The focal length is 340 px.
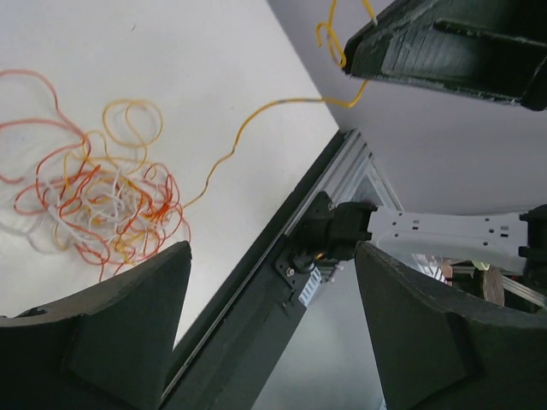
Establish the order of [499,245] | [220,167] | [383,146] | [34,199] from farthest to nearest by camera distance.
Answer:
1. [383,146]
2. [220,167]
3. [499,245]
4. [34,199]

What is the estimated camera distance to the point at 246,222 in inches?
21.28

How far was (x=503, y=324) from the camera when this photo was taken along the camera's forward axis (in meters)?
0.061

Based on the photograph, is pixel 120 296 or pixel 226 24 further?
pixel 226 24

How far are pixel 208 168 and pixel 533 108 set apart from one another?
414mm

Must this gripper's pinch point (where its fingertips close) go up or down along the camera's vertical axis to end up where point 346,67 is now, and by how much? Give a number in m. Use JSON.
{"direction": "up", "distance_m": 0.077}

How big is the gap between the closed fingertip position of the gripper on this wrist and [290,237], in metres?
0.447

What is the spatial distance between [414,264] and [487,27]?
0.846 meters

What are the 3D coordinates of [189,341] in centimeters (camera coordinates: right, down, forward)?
(-11.8, 17.9, 45.7)

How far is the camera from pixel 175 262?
129 millimetres

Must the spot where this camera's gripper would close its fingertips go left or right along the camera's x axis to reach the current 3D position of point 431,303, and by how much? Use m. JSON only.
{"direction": "right", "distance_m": 0.039}

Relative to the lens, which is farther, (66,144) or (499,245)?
(499,245)

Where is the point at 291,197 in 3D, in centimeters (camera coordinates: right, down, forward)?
(3.0, -2.3, 62.4)

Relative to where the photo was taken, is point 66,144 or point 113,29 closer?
point 66,144

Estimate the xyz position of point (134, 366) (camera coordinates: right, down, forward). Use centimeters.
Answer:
(-3.9, 4.4, 9.3)

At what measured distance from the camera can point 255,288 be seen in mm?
538

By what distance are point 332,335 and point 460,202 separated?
17.17 inches

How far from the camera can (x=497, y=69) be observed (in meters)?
0.148

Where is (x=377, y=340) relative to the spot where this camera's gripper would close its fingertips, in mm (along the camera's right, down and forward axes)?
(38, 30, -29)

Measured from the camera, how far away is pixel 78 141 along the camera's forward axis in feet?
1.267

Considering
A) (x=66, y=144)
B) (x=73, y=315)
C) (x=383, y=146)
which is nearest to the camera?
(x=73, y=315)

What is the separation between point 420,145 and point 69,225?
67.6 cm

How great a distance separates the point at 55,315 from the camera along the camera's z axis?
0.229 feet

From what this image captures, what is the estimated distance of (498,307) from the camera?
7.9 cm

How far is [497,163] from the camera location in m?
0.672

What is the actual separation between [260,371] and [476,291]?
157.0 centimetres

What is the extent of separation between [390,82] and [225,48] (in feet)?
1.559
